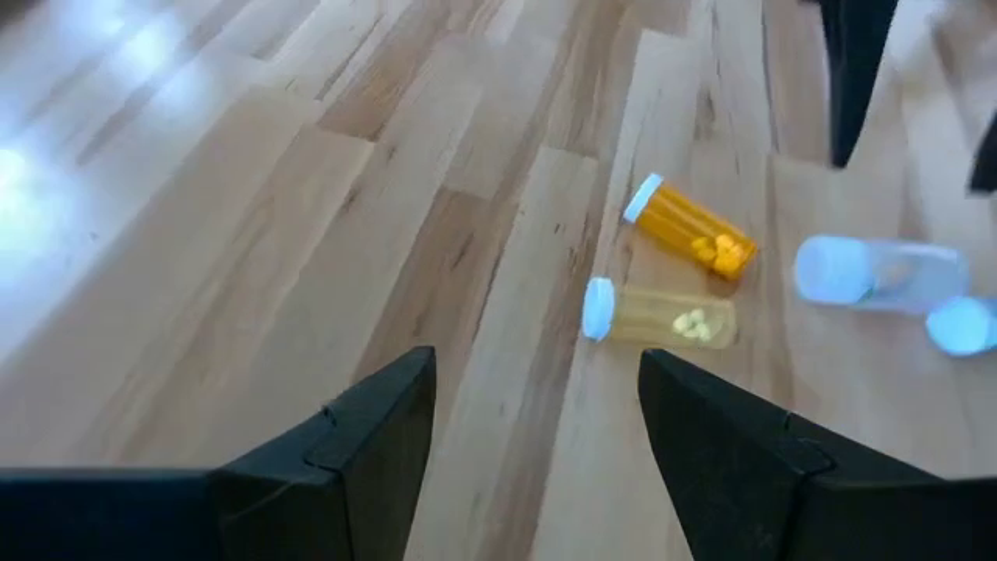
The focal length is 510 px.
Looking at this frame, how far are the fingertips from the small bottle near <628, 314> in metres?
Something like 0.131 meters.
Is the white cap near <600, 293> rightward of where the gripper currently is? Reply YES or NO.
YES
What's the planar correction from the current tool axis to the yellow bottle near <665, 215> in metres?
About 0.070 meters right and 0.002 meters up.
From the tips of the fingers, how far forward along the approach axis is the white cap near <600, 293> in metres?
Around 0.104 meters forward.
